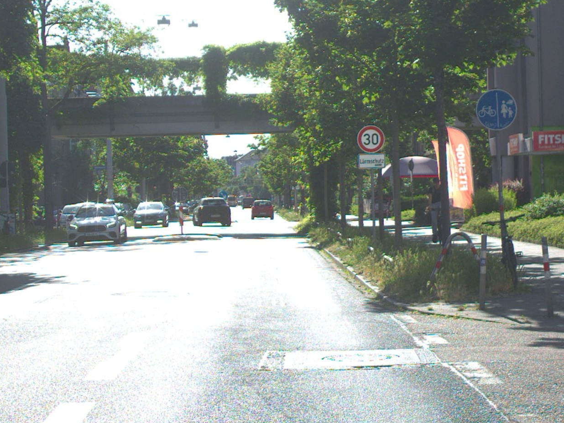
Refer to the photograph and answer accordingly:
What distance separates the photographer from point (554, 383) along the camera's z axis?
11.8 m

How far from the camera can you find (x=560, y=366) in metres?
12.8

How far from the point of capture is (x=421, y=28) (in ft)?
78.6

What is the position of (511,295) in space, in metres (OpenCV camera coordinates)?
(3.20, 1.17, 21.84)

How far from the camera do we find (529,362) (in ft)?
43.2

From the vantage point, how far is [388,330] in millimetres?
17420

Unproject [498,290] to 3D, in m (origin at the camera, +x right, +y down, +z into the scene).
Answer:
(2.79, 1.01, 20.15)

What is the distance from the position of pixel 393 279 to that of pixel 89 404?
16240 mm

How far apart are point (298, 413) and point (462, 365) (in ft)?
9.34

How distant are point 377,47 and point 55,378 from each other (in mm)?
17003

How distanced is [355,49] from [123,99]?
41.1 m

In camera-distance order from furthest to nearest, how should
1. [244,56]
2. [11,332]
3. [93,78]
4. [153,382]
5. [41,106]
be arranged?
1. [244,56]
2. [93,78]
3. [41,106]
4. [11,332]
5. [153,382]

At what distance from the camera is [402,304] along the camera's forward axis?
21925mm

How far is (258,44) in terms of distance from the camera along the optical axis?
7206 cm

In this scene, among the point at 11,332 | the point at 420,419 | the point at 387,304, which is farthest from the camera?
the point at 387,304

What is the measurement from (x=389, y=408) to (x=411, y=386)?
1094 millimetres

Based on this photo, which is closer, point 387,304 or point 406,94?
point 387,304

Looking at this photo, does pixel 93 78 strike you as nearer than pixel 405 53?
No

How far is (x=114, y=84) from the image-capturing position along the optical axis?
6620 cm

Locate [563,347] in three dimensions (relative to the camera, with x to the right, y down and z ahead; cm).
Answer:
(267, 128, 1484)

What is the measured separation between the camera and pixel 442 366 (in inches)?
521

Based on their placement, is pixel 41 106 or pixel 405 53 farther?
pixel 41 106

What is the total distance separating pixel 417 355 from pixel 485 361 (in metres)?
0.82
